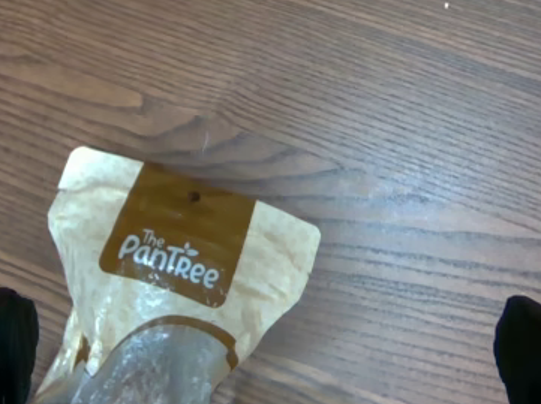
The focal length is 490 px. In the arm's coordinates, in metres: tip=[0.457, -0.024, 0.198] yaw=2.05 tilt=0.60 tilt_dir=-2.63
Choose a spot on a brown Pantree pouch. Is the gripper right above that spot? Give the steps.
Brown Pantree pouch: at (188, 258)
Spot straight below the gripper: (267, 253)
Gap right in the image: about -0.040 m
Gap up in the image: about -0.002 m
Image right, in the arm's axes = (cos(yaw), sin(yaw)) = (cos(2.05), sin(2.05)) = (-0.461, 0.887)
Image up, in the arm's axes = (-sin(yaw), cos(yaw)) = (-0.887, -0.461)
Move = gap right * image right + gap up * image up = -0.040 * (-0.461, 0.887) + (-0.002) * (-0.887, -0.461) = (0.020, -0.035) m
New position = tip + move = (0.457, -0.024) + (0.020, -0.035) = (0.477, -0.059) m
Length of the move = sqrt(0.020^2 + (-0.035)^2) = 0.040 m
Lined up (within 0.02 m)? 0.040 >= 0.02, so no
